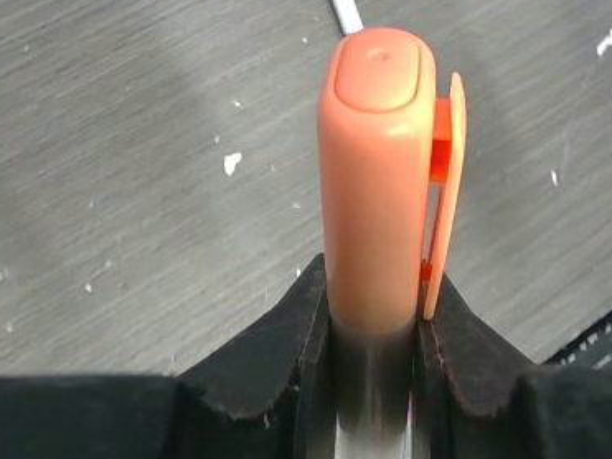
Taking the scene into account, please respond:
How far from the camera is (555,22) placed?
1.127 ft

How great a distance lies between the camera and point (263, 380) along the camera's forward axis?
0.262 ft

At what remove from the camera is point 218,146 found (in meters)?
0.302

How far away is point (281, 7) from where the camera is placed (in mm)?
300

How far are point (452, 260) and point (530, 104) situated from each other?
0.319ft

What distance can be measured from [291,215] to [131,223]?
73 millimetres

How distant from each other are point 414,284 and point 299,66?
0.749 ft

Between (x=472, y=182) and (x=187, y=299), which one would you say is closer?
(x=187, y=299)

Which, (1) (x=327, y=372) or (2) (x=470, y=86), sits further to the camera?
(2) (x=470, y=86)

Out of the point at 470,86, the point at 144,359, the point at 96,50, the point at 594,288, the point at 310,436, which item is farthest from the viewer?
the point at 594,288

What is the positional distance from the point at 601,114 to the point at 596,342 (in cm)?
14.0

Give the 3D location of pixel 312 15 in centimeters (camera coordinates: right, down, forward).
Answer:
(0.3, -10.2, 30.4)

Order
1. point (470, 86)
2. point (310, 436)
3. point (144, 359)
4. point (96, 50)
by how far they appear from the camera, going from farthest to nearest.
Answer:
point (470, 86)
point (144, 359)
point (96, 50)
point (310, 436)

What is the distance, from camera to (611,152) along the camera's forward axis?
369 mm

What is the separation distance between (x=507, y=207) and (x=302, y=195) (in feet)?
0.391

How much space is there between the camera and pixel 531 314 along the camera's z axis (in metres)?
0.368

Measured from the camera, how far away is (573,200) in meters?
0.365

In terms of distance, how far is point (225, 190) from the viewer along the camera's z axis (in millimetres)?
306

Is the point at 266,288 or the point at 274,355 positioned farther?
the point at 266,288

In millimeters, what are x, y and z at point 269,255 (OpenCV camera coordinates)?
(-17, 12, 317)

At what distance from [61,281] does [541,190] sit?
252mm

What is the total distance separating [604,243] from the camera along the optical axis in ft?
1.237

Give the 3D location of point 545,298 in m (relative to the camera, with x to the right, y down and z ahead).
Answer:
(0.141, 0.040, 0.370)
